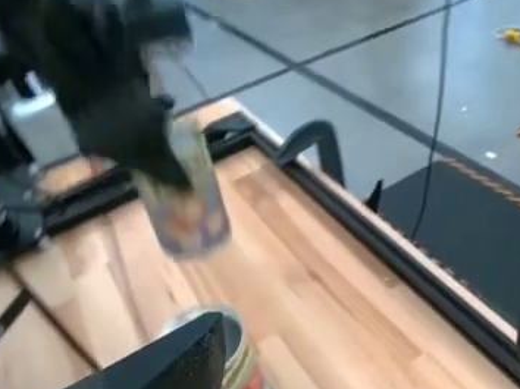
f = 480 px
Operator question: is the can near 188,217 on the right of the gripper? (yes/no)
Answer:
No.
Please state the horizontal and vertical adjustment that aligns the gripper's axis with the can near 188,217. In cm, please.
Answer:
Left by 13.0 cm, down by 5.8 cm.
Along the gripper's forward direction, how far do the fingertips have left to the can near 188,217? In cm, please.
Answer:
Approximately 27.9 cm.
